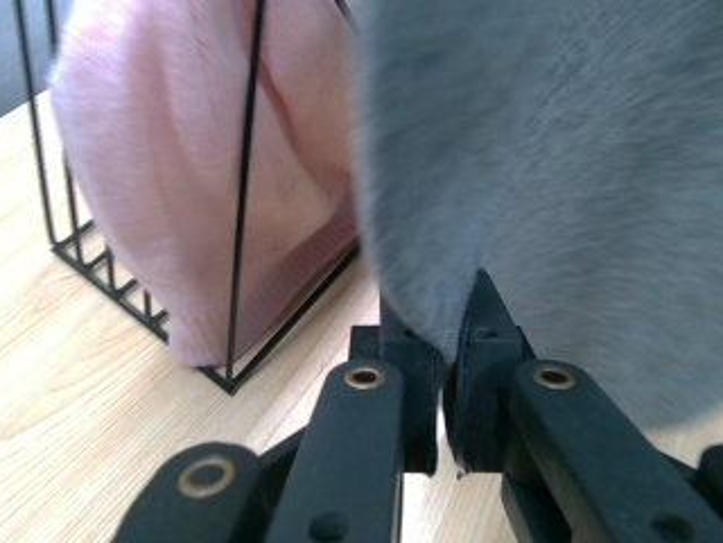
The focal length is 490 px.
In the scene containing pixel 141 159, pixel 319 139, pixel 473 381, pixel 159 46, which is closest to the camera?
pixel 473 381

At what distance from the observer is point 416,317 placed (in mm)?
85

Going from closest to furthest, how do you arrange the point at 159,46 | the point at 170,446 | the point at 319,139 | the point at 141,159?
1. the point at 159,46
2. the point at 141,159
3. the point at 319,139
4. the point at 170,446

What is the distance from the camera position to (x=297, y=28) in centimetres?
17.6

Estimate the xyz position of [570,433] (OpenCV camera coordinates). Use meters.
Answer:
(0.026, 0.020, 0.059)

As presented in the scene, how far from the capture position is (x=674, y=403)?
169mm

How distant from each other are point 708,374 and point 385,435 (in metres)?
0.15

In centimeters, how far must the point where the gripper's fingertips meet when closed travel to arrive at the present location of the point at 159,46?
10.4

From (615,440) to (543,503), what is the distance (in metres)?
0.02

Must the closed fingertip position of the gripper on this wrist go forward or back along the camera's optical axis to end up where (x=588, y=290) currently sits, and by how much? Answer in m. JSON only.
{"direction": "forward", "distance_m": 0.045}

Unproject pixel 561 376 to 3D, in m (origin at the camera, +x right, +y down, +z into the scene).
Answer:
(0.030, 0.016, 0.072)

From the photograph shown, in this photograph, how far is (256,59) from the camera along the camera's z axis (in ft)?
0.54

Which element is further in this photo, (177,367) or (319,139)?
(177,367)

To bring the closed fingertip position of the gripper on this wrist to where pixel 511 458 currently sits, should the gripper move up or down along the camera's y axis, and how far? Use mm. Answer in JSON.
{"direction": "down", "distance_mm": 22}

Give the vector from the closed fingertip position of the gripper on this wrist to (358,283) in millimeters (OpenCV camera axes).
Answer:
(-16, 0, 167)

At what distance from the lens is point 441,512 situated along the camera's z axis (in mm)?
210

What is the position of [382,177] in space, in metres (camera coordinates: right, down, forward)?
(0.003, -0.013, 0.069)

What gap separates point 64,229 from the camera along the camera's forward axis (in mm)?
322

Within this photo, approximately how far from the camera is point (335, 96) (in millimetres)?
209

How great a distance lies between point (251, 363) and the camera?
25.4 centimetres

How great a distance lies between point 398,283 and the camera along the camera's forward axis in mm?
81

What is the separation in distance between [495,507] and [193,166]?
184 mm

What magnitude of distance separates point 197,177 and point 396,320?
0.12m

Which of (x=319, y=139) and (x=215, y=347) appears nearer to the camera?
(x=319, y=139)

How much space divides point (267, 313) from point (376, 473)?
0.692ft

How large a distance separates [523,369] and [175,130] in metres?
0.13

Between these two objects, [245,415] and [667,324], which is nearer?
[667,324]
